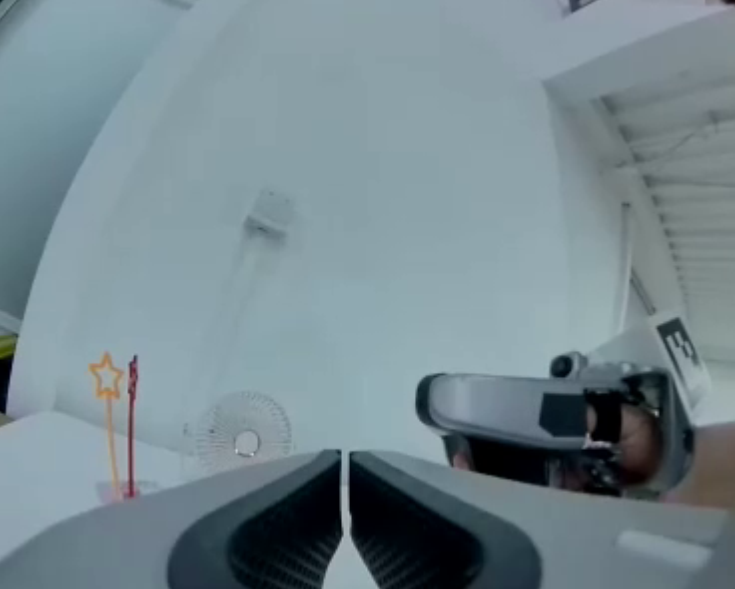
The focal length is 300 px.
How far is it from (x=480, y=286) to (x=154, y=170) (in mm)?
867

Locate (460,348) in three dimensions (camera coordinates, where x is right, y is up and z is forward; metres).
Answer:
(0.267, -0.153, 0.842)

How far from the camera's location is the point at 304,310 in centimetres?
62.2

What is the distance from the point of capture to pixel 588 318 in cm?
132.8

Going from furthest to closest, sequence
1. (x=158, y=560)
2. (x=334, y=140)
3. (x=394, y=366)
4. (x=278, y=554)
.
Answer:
(x=394, y=366)
(x=334, y=140)
(x=278, y=554)
(x=158, y=560)

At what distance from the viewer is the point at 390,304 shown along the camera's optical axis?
2.374 ft

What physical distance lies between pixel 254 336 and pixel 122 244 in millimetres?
305

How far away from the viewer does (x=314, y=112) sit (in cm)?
62.8

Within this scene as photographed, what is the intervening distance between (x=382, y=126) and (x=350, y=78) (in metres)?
0.148

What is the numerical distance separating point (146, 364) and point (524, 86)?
62.21 inches

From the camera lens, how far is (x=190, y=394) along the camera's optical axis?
0.503 metres

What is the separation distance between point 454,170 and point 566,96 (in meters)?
0.982

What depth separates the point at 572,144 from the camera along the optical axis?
1273 millimetres

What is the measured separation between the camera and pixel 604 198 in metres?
1.480

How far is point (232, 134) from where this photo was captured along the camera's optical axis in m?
0.541

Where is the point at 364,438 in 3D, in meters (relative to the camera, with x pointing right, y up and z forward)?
(-0.004, -0.349, 0.686)

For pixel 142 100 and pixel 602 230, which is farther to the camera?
pixel 602 230

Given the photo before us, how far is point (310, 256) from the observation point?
2.066 ft

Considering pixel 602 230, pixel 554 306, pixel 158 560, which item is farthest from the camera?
pixel 602 230

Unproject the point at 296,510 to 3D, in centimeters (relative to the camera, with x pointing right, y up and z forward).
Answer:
(-1.9, -6.2, 7.3)

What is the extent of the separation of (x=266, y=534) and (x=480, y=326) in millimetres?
901

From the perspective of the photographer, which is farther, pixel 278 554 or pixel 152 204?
pixel 152 204

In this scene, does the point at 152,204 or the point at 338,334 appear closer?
the point at 152,204
